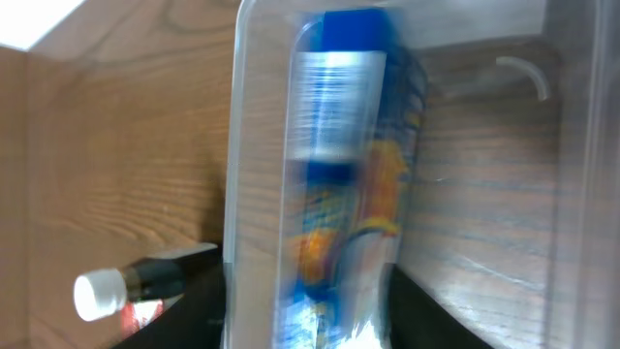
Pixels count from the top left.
How far forward, along the gripper's axis, is the white cap from the tips of the jaws?
A. 8.0 cm
B. 0.9 cm
C. 3.8 cm
D. 1.8 cm
A
Is the white cap leftwards compared to the claw?
A. No
B. Yes
B
